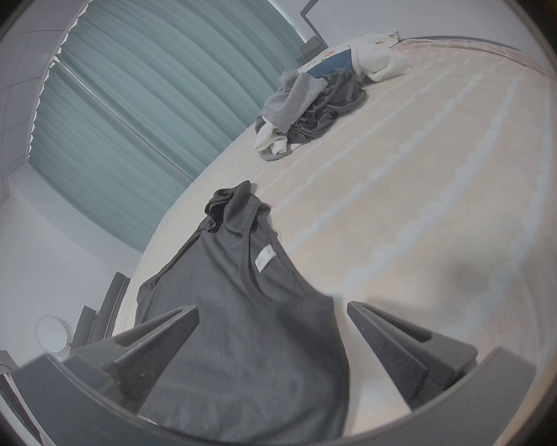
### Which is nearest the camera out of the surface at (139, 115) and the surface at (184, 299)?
The surface at (184, 299)

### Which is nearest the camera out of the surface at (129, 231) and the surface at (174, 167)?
The surface at (174, 167)

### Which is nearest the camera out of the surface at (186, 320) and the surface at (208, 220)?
The surface at (186, 320)

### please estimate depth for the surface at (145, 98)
97.1 centimeters

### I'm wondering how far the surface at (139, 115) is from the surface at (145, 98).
17.2 centimeters

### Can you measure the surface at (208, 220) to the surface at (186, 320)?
30.1 centimeters

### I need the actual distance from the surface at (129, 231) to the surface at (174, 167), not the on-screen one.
130.9 centimeters

